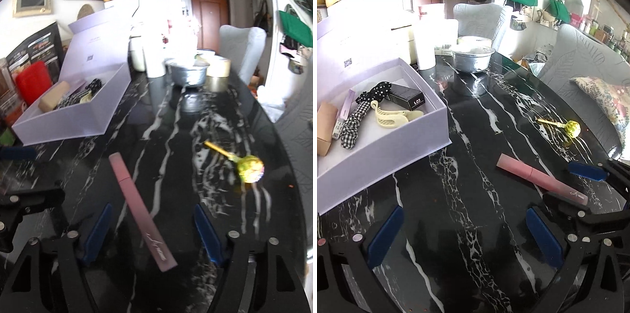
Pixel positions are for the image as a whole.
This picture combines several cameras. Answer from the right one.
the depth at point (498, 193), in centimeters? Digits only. 15
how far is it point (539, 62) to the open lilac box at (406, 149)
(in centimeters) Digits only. 193
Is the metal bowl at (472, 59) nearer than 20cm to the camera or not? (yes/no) no
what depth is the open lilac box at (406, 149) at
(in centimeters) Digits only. 14
